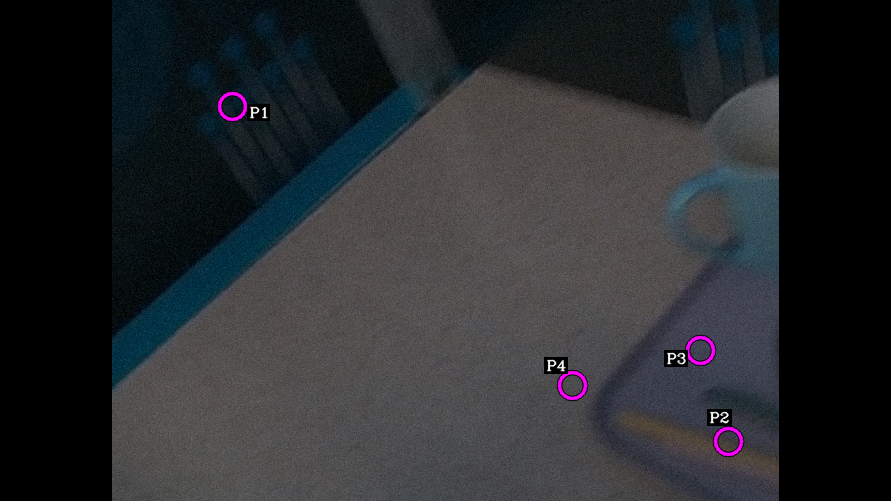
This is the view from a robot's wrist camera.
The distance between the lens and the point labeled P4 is 568 millimetres.
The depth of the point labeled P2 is 492 millimetres.
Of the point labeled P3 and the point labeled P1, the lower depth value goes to the point labeled P3.
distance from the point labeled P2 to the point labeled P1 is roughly 531 millimetres
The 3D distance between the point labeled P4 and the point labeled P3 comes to 81 millimetres.
